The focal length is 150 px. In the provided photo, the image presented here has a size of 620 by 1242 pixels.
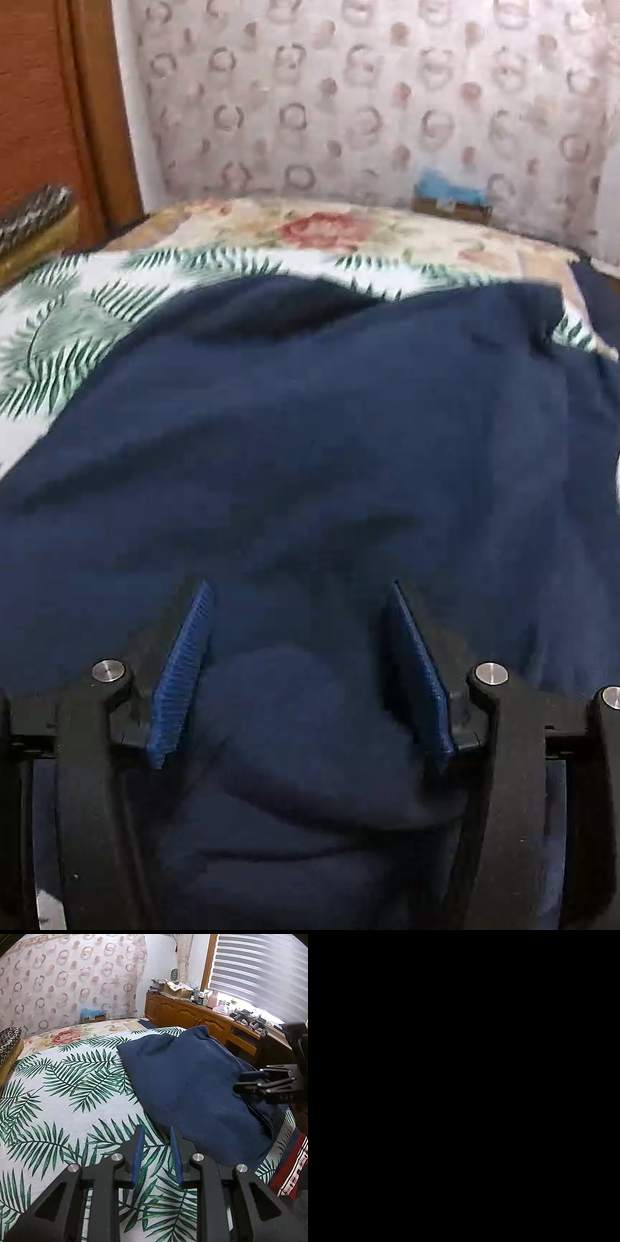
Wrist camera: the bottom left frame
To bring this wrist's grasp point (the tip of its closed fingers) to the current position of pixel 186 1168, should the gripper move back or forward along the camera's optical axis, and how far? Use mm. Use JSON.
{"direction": "back", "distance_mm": 59}

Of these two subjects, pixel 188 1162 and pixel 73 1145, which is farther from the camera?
pixel 73 1145

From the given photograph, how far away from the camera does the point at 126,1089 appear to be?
9.10 inches

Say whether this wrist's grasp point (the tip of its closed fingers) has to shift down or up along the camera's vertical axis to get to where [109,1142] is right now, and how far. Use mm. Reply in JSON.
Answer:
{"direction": "down", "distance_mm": 27}

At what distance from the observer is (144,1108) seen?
0.204 metres

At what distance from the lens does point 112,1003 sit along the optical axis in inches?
70.45

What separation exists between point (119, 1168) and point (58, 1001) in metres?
2.141

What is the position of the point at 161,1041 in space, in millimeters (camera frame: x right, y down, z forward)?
(17, -105, 316)

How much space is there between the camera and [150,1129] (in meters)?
0.180

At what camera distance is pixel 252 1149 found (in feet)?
0.501

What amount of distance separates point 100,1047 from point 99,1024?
44.78 inches

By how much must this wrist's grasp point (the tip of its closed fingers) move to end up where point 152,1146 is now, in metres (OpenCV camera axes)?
(-0.005, 0.031, 0.034)

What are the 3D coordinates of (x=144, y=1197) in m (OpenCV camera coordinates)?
(-0.011, 0.110, 0.117)

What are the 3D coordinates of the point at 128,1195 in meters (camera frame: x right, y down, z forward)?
(-0.027, 0.108, 0.116)

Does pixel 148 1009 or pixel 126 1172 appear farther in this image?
pixel 148 1009

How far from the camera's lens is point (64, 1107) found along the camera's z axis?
0.615ft

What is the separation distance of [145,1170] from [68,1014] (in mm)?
2124

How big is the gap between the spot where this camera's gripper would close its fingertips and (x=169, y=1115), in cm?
6.2

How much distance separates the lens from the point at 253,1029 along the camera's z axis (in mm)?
989

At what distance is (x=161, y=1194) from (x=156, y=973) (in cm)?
255.5

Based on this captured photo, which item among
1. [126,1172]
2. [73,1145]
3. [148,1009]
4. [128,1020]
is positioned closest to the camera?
[126,1172]

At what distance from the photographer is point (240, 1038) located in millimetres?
1070

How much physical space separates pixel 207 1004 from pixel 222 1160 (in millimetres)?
1790

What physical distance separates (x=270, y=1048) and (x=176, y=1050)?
24.85 inches

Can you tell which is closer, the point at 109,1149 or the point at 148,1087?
the point at 109,1149

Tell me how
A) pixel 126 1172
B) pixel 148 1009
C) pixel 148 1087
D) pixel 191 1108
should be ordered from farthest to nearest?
pixel 148 1009
pixel 148 1087
pixel 191 1108
pixel 126 1172

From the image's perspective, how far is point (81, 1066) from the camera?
0.264 meters
